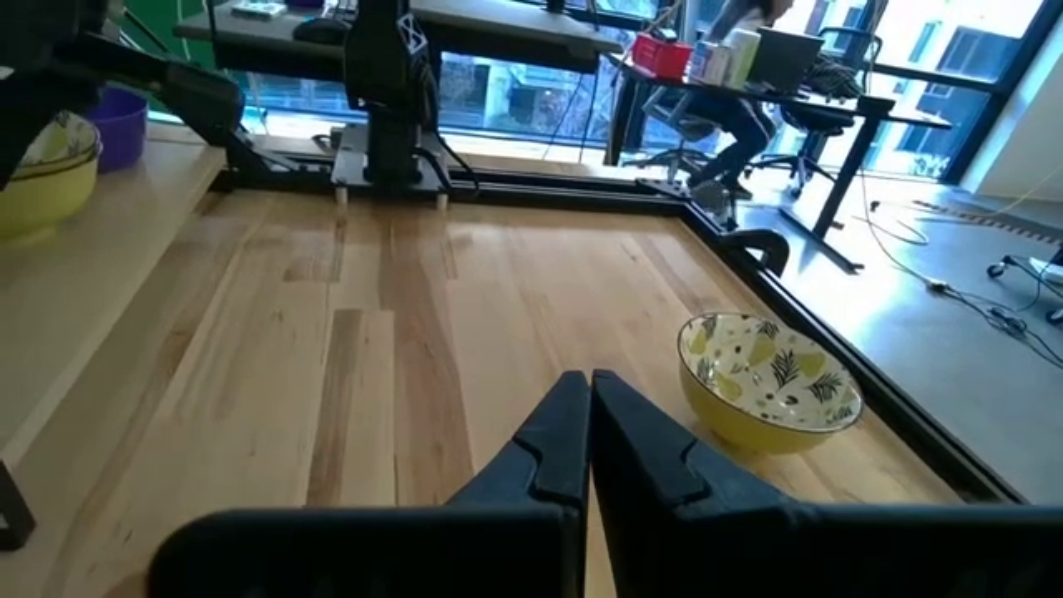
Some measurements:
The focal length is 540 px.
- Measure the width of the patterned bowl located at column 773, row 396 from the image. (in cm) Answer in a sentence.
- The patterned bowl located at column 773, row 396 measures 11.8 cm across.
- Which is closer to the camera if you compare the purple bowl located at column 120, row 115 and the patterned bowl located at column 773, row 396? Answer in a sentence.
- Between the purple bowl located at column 120, row 115 and the patterned bowl located at column 773, row 396, the one closer to the camera is the patterned bowl.
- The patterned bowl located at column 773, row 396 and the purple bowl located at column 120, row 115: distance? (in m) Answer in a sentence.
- The real-world distance between the patterned bowl located at column 773, row 396 and the purple bowl located at column 120, row 115 is approximately 0.577 m.
